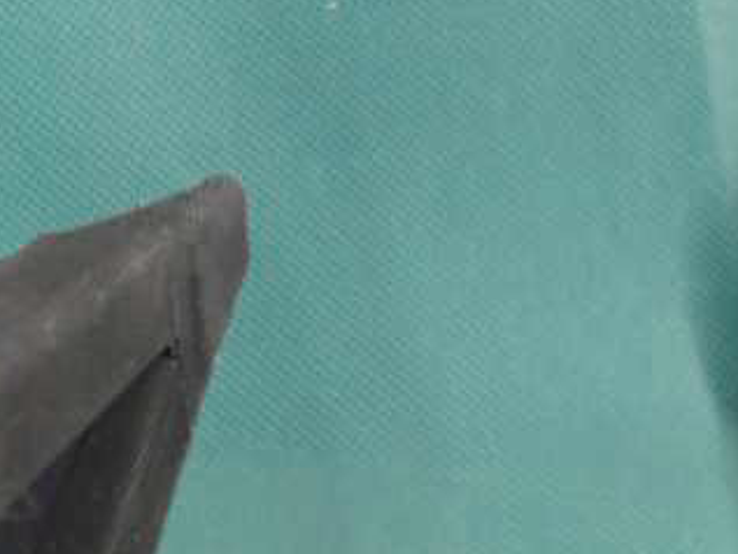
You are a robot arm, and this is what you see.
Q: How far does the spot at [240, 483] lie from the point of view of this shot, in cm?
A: The camera is 24.0 cm from the spot at [240, 483].
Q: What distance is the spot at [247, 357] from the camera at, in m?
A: The depth is 0.239 m.
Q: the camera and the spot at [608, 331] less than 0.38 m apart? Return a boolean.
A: true
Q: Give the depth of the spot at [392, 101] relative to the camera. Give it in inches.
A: That's 9.2 in.
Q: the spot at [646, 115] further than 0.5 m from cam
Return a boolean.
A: false
